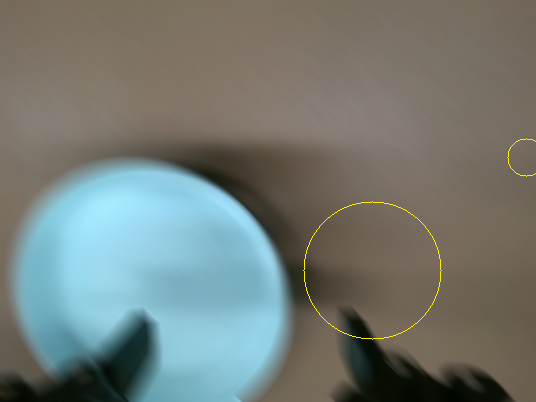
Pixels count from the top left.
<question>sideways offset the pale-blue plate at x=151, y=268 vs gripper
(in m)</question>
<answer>0.07 m to the left</answer>
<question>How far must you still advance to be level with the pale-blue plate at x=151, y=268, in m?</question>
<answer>around 0.06 m</answer>
